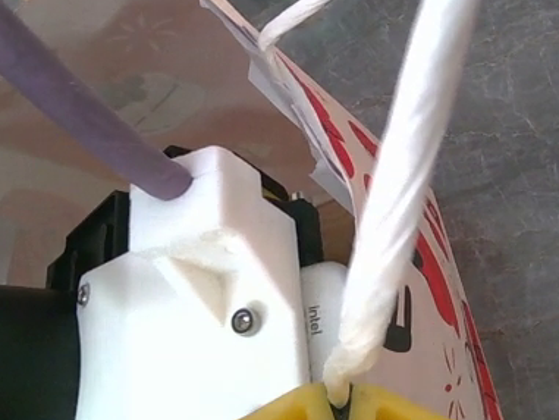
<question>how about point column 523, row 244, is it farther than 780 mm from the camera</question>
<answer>No</answer>
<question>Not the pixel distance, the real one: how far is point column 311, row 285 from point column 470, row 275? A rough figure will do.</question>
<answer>My estimate is 252 mm.</answer>
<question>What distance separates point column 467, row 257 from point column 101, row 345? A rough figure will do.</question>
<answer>Somewhere around 255 mm.</answer>
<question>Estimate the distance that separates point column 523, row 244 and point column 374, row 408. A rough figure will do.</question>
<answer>Roughly 278 mm in a straight line.</answer>
